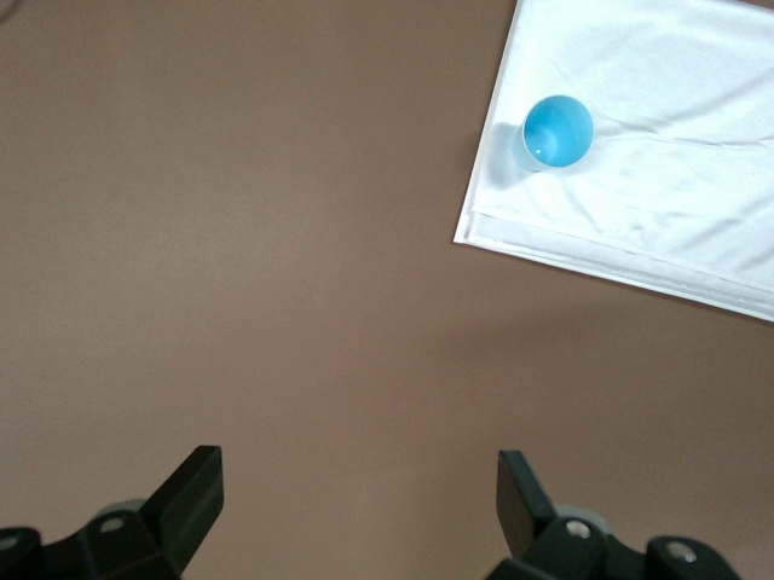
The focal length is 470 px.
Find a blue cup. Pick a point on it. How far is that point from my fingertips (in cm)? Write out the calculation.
Where the fingertips would meet: at (361, 472), depth: about 16.4 cm
Blue cup: at (554, 138), depth: about 51.5 cm
Forward = object depth - fingertip depth = 51.5 - 16.4 = 35.1 cm
Right of the fingertips: about 19.1 cm
Down from the fingertips: about -23.6 cm
Straight-line distance = sqrt(forward^2 + right^2 + down^2) = sqrt(35.1^2 + 19.1^2 + (-23.6)^2) = 46.4 cm
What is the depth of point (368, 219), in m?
0.585
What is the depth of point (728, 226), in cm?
57.9
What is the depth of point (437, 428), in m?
0.609
